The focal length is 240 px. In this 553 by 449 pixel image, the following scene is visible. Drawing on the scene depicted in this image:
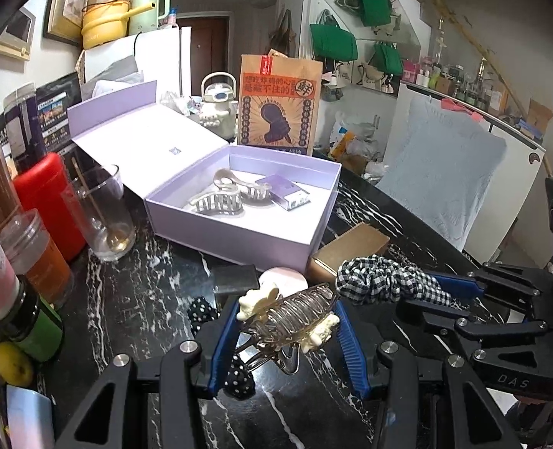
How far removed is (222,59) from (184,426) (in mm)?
4295

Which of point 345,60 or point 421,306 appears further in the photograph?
point 345,60

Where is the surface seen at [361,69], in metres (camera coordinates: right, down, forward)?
(0.859, -1.658, 1.974)

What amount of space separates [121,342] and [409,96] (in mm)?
1975

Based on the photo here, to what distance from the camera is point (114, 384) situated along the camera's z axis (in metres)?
0.049

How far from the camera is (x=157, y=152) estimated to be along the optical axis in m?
0.338

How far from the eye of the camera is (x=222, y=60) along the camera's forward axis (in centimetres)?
316.7

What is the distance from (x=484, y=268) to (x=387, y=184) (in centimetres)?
81.4

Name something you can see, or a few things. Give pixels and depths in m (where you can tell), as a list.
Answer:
- dark square case (236,278): 0.213 m
- red canister (48,204)
- small purple carton (288,196): 0.363 m
- black polka-dot scrunchie (203,317)
- gold box (351,248): 0.248 m
- black marbled worktop (134,307): 0.215 m

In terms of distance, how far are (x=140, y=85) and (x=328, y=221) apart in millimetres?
466

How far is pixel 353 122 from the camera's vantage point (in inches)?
82.62

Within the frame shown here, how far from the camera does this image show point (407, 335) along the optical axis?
199 millimetres

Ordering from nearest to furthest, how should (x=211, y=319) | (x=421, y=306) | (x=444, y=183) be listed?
1. (x=421, y=306)
2. (x=211, y=319)
3. (x=444, y=183)

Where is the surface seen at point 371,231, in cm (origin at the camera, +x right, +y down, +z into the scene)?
(11.7, 0.8, 27.2)

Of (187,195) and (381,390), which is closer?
(381,390)

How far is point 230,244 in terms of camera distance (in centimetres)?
26.0

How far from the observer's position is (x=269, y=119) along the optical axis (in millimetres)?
426

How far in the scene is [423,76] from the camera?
122.5 centimetres
